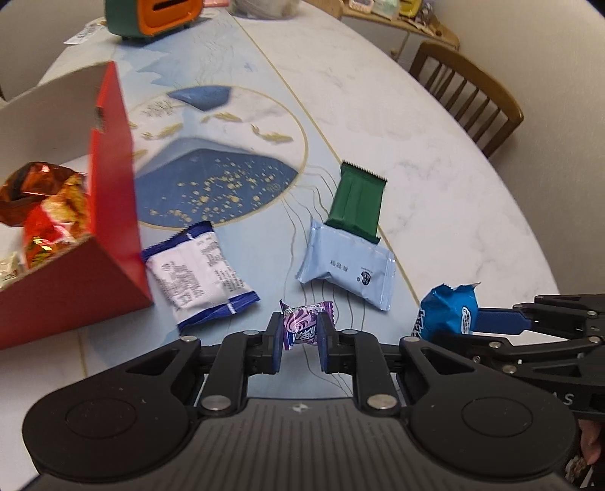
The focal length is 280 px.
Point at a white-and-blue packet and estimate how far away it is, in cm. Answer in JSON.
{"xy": [199, 270], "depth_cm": 19.7}
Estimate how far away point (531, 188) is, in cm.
75.1
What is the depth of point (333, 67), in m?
0.426
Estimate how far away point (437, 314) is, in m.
0.164
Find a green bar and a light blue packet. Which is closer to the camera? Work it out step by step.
Green bar: at (357, 201), depth ≈ 26.1 cm
Light blue packet: at (348, 264), depth ≈ 22.1 cm
Compare the depths: 22.1 < 26.1
Closer to the camera: light blue packet
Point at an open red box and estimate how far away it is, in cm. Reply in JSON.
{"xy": [110, 211], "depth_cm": 13.6}
